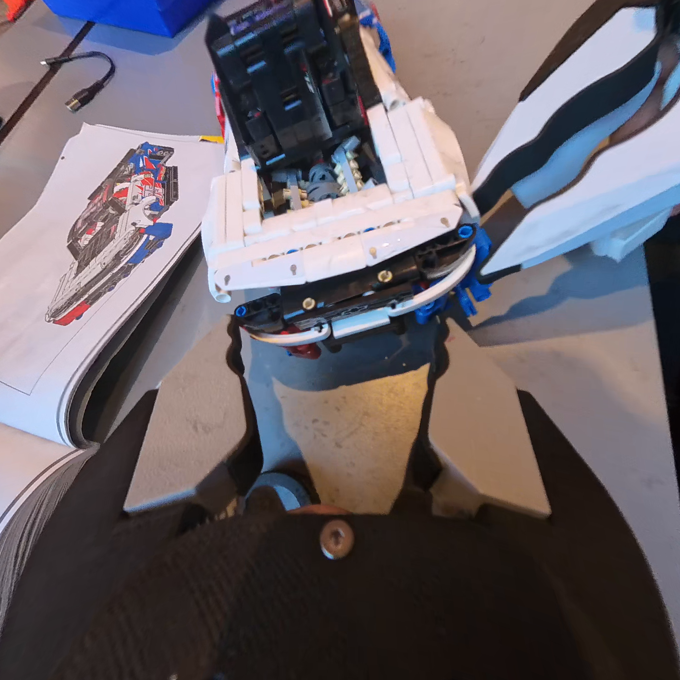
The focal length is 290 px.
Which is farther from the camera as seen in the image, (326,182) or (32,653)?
(326,182)

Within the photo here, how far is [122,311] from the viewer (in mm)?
172

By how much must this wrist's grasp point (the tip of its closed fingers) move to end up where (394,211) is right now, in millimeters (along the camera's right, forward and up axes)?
(22, -40, 36)

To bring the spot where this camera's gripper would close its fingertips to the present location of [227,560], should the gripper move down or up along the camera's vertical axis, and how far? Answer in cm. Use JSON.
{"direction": "down", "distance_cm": 5.1}

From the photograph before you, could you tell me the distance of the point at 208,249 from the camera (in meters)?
0.125

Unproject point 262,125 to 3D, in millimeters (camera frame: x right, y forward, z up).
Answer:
(-34, 126, 95)

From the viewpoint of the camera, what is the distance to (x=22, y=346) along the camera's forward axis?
183mm

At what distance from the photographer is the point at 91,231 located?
23.3 cm

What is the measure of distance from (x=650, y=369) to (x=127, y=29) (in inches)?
24.53

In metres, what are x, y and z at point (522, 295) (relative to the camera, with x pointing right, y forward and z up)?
(0.103, 0.160, 0.025)

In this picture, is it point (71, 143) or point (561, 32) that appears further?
point (71, 143)

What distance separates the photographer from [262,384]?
0.169 m

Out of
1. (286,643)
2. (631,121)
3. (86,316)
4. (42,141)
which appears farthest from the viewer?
(42,141)

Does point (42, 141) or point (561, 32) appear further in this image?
point (42, 141)

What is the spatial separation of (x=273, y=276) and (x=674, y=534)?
7.57 inches

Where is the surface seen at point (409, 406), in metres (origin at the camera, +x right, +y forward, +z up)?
(0.037, 0.150, -0.035)

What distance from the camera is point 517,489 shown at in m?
0.061

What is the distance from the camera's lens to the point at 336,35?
107 millimetres

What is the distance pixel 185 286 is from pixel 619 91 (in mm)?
243

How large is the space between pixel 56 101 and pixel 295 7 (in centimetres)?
41.1

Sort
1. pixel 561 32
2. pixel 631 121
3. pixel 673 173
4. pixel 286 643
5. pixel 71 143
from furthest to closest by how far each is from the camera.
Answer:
1. pixel 71 143
2. pixel 561 32
3. pixel 631 121
4. pixel 673 173
5. pixel 286 643

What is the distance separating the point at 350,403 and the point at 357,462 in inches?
1.17

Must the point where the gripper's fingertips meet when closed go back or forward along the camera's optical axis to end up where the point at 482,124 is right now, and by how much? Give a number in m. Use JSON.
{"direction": "forward", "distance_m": 0.056}

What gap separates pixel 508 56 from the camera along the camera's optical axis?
22.7 centimetres

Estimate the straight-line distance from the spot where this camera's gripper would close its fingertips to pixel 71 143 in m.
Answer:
0.336

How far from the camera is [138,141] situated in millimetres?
268

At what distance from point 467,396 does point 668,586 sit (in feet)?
0.403
